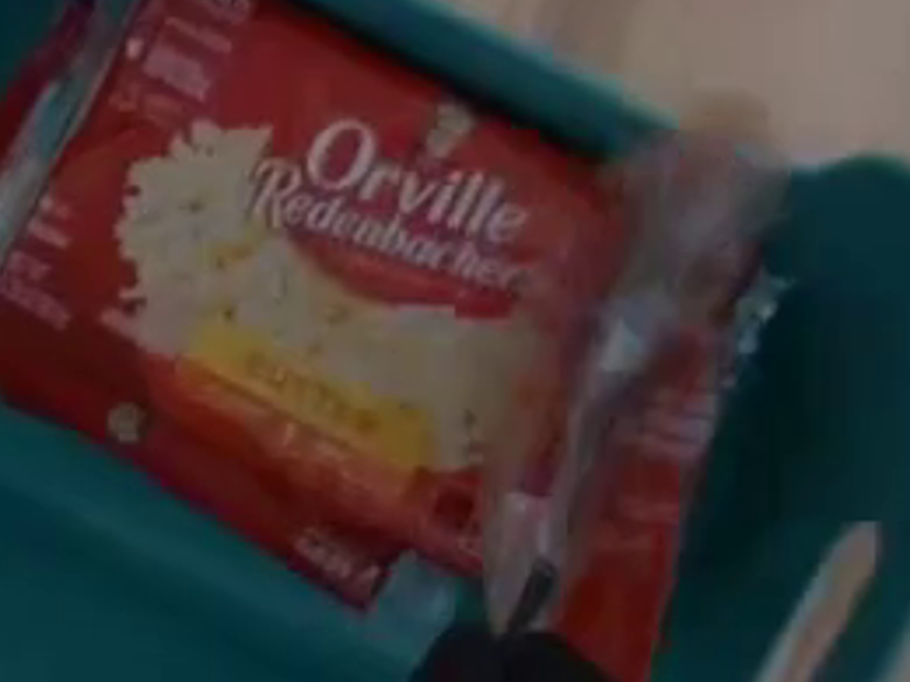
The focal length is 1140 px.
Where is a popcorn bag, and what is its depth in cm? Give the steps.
Location: (232, 250)
Edges: (149, 474), (394, 58)
Apparent size = sqrt((394 - 149)**2 + (474 - 58)**2) = 483 px
True size ~ 12.0 cm
Distance = focal length * true size / apparent size = 1140 * 12.0 / 483 = 28.3 cm
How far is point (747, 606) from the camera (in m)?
0.274
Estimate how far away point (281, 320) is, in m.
0.280
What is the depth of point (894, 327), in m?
0.236
